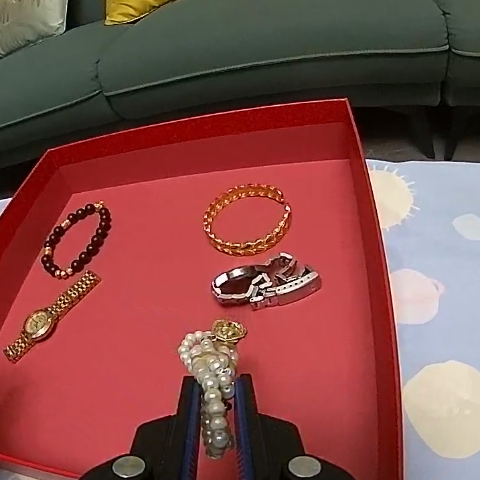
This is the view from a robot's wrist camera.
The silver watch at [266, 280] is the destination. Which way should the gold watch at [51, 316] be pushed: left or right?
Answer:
right
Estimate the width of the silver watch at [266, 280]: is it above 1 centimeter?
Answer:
yes
